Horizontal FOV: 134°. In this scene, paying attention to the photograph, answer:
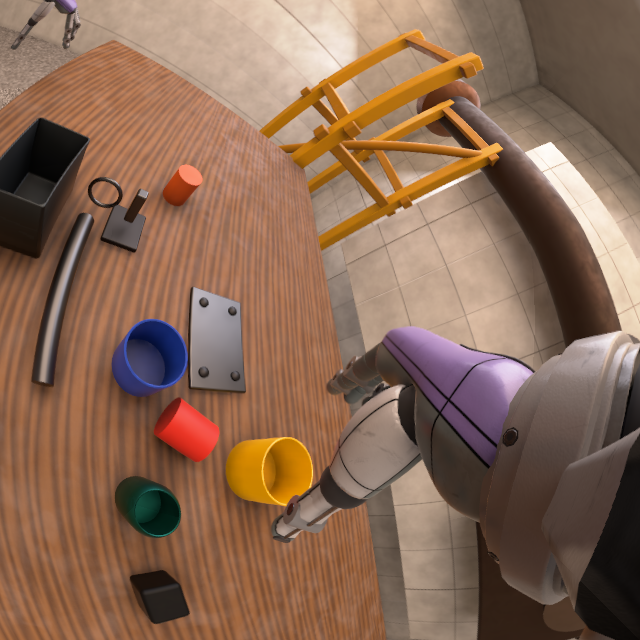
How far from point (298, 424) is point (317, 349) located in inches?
7.47

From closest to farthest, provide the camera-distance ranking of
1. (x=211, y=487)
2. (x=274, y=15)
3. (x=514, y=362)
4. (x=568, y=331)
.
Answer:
(x=514, y=362)
(x=211, y=487)
(x=568, y=331)
(x=274, y=15)

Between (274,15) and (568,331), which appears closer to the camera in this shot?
(568,331)

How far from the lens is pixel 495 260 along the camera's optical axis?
111.1 cm

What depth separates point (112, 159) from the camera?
31.5cm

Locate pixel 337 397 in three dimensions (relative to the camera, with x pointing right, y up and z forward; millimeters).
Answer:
(40, -178, 611)

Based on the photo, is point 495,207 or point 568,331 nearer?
point 568,331

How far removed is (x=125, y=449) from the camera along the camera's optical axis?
0.762 ft

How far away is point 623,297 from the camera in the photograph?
2.177 feet

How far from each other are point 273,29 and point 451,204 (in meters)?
1.744

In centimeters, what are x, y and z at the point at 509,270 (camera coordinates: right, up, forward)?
(89.3, 23.3, 105.9)

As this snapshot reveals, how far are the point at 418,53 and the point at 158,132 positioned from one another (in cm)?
223.1

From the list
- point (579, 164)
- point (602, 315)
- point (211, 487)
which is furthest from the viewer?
point (579, 164)

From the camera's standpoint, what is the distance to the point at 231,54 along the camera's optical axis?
1.226 m

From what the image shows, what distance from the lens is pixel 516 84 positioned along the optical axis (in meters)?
1.409

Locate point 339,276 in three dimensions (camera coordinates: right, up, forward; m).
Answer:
(0.167, 0.372, 2.314)

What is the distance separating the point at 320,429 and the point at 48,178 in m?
0.651

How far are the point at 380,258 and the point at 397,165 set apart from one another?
1.324 m

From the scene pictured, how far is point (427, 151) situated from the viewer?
41.09 inches

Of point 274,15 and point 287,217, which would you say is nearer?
point 287,217

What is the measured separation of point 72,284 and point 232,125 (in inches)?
27.76

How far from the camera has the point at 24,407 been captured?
0.150 metres

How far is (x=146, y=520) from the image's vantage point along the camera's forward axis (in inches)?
8.18
